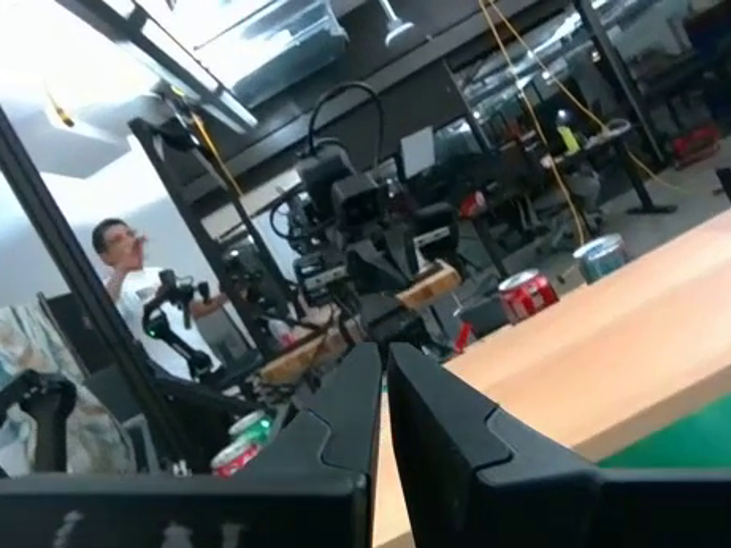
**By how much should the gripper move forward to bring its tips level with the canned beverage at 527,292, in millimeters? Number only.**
370

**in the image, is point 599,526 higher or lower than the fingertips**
lower

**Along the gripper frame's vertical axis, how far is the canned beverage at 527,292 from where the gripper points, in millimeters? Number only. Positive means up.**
-131

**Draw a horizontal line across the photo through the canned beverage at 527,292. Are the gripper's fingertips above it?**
no

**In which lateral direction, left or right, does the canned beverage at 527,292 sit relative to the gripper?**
right

